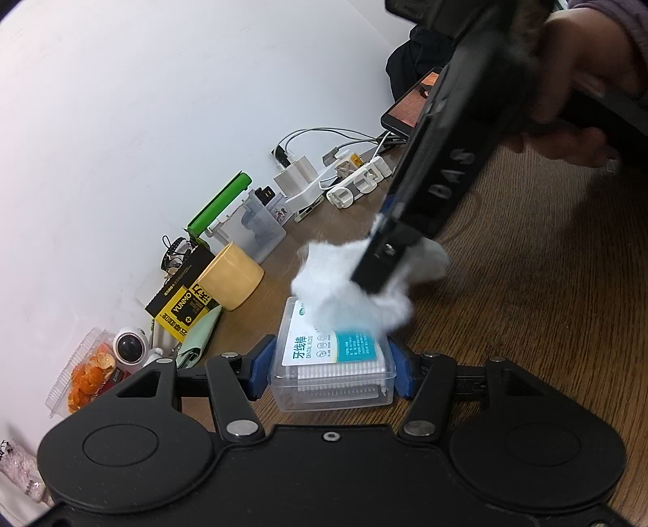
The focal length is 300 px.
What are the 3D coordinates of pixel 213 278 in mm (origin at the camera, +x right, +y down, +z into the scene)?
(-184, 16, 449)

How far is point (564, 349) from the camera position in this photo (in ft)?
0.312

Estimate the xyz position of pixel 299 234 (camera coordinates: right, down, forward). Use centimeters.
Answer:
(-5.6, -5.9, 53.1)

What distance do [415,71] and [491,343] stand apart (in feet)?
3.616

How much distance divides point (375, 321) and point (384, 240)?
39 millimetres

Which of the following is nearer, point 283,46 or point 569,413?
point 569,413

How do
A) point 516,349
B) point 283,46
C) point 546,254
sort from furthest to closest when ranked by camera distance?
point 283,46
point 546,254
point 516,349

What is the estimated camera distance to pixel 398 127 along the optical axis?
0.339m

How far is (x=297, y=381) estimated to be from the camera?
0.121 metres

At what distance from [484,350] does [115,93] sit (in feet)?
2.986

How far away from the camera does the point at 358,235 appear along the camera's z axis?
0.335 m

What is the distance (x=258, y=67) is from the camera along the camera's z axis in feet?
2.445

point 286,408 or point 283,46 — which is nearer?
point 286,408

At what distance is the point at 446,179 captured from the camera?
3.85 inches

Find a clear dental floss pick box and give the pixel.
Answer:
(332, 381)

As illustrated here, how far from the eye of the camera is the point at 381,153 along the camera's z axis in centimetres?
55.1

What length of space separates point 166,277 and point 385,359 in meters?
0.651

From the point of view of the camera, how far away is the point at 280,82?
78.4 centimetres
